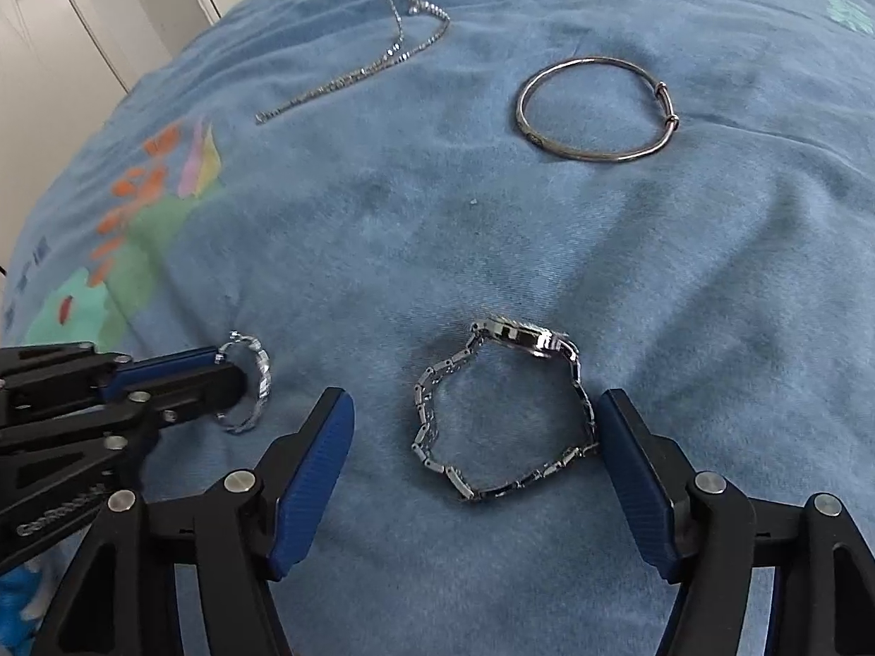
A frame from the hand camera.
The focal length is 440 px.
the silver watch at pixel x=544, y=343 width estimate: 4.7 centimetres
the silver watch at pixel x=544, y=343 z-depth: 11.1 centimetres
